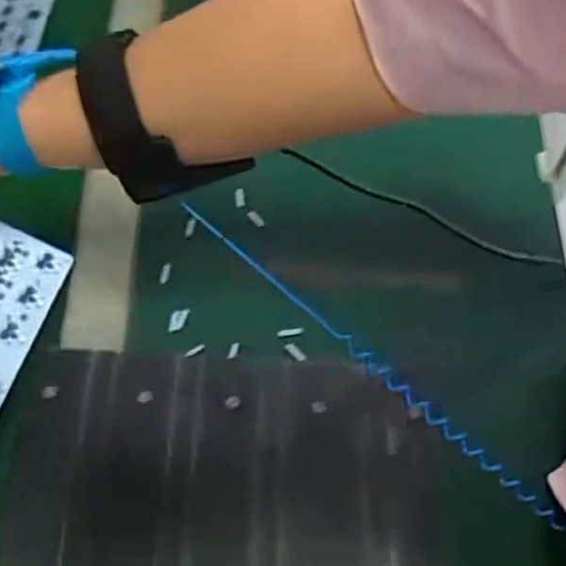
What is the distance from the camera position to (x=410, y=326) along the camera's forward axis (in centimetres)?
48.3

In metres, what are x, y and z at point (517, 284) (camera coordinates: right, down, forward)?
(0.153, 0.004, 0.491)

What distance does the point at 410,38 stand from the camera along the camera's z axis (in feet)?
0.897

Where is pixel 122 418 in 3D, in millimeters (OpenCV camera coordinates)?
(-97, 82, 429)

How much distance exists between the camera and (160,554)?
1.281ft

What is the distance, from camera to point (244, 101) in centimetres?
33.2

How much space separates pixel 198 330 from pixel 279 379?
2.69 inches

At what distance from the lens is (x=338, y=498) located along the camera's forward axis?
0.413m

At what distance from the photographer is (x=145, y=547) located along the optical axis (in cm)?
39.1

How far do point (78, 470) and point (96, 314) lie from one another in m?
0.118

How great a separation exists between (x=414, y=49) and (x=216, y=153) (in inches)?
4.16

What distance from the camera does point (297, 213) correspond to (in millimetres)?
530

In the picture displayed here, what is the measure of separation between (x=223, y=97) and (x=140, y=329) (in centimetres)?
19.1

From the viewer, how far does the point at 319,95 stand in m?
0.331

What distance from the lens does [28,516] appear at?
38.8 cm

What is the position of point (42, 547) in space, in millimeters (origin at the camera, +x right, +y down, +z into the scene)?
(-132, 145, 380)
